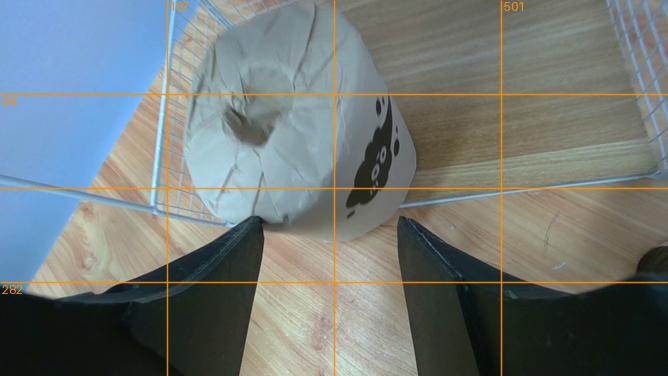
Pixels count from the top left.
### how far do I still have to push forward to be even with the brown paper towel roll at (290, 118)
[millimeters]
approx. 32 millimetres

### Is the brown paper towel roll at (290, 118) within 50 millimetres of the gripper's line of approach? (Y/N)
Y

